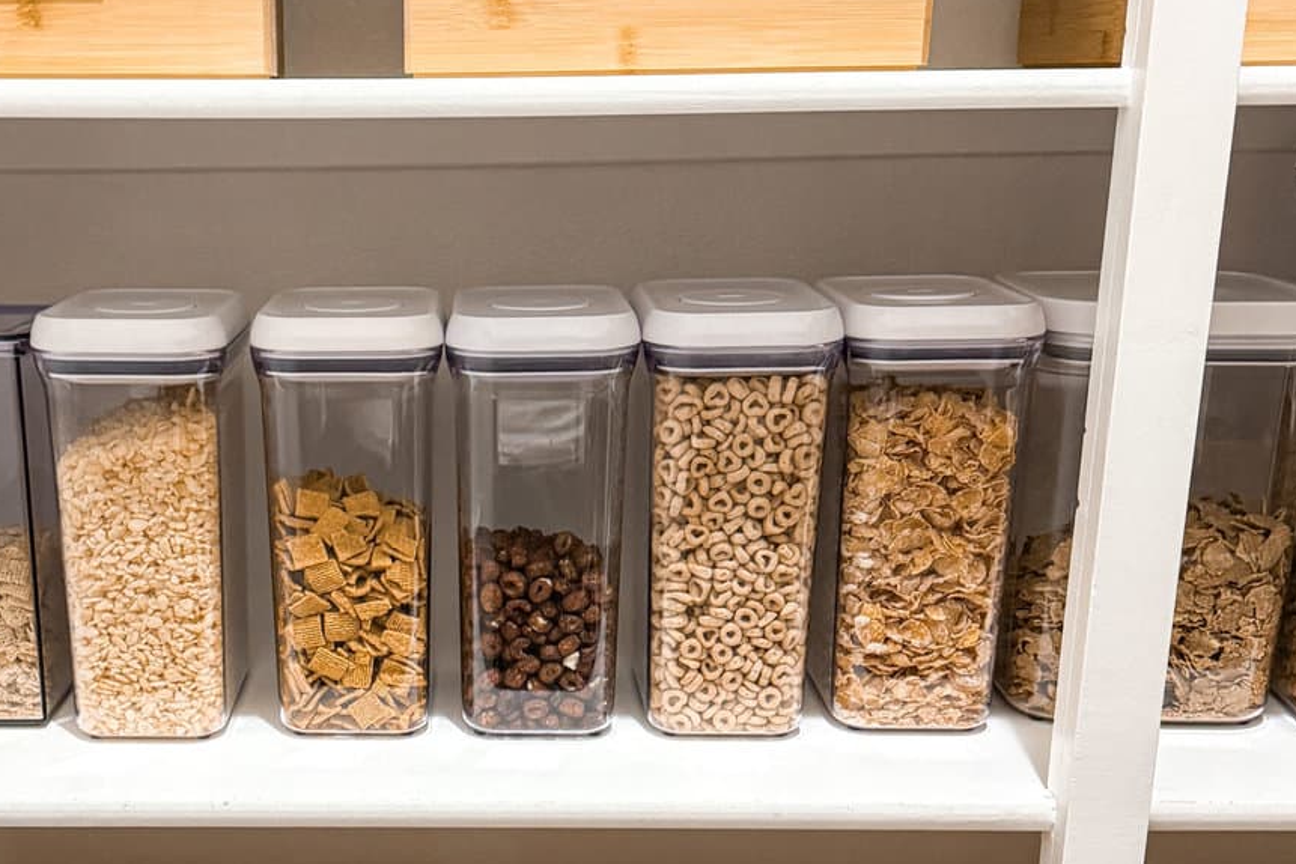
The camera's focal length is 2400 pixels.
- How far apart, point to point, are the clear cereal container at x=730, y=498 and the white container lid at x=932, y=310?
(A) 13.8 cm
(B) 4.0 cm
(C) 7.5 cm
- A
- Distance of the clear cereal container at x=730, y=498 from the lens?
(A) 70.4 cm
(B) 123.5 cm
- B
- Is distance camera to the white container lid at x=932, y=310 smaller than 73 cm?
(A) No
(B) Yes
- A
